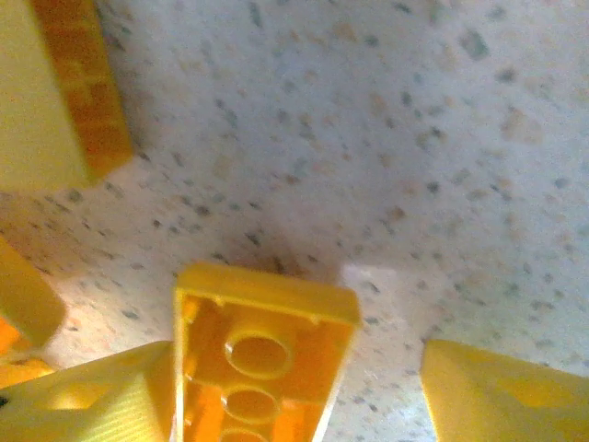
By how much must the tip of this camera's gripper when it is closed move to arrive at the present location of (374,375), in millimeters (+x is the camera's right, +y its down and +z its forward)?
(20, 7, 6)

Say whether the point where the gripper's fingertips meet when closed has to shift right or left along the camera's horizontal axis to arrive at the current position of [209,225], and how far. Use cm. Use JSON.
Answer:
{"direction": "left", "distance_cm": 2.0}

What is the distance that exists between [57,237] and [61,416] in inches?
1.68

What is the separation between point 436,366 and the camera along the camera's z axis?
86 mm

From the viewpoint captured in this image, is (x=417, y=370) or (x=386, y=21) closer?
(x=386, y=21)

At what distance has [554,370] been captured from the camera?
0.07 metres

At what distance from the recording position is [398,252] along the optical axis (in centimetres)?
7.9

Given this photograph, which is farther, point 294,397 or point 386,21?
point 294,397

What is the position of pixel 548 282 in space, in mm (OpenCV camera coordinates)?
(56, 13, 79)

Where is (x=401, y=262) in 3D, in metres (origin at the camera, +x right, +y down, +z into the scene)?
(0.023, 0.008, 0.080)

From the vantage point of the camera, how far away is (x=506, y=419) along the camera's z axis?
0.06m

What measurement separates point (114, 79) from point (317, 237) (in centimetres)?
4.9

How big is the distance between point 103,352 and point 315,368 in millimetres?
65

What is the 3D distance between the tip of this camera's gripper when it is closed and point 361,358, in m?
0.02

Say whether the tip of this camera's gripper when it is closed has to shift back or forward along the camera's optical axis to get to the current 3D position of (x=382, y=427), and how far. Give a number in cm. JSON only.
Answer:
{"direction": "forward", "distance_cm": 1.8}

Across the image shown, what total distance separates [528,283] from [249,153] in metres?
0.07

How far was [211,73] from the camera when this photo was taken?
0.06m

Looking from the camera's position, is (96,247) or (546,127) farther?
(96,247)

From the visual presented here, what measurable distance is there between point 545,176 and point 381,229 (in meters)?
0.03

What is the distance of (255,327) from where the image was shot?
3.10 inches

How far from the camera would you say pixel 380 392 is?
0.10 m

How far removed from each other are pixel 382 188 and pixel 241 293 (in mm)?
36

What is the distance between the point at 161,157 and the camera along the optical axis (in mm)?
72

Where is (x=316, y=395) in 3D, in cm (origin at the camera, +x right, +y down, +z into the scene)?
(0.5, 3.9, 8.1)

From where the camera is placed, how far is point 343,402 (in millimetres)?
106
